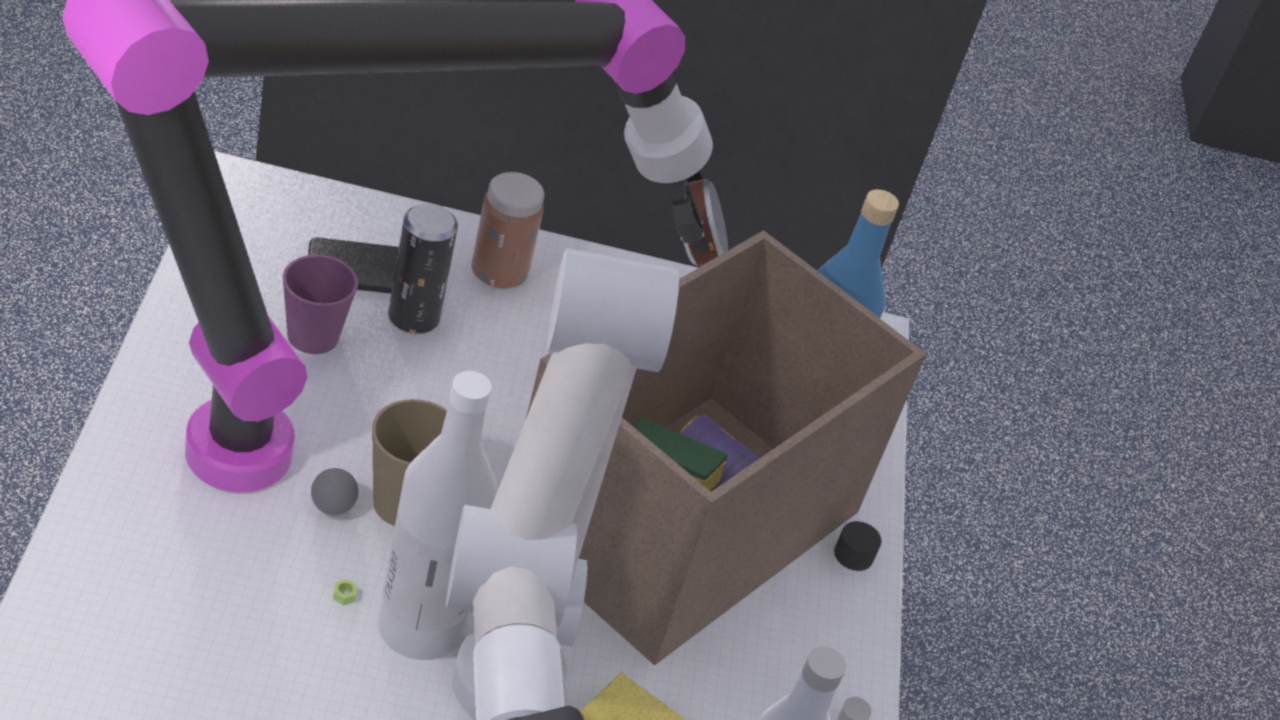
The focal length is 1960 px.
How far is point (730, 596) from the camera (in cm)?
177.9
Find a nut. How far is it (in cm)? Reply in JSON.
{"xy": [345, 597], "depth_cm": 170.6}
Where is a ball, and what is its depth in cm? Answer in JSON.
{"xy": [334, 491], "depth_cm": 175.3}
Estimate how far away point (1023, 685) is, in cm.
275.4
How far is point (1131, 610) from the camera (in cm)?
290.1
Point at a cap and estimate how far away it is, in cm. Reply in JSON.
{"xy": [857, 546], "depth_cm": 185.2}
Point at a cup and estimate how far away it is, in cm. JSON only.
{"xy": [317, 301], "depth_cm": 194.1}
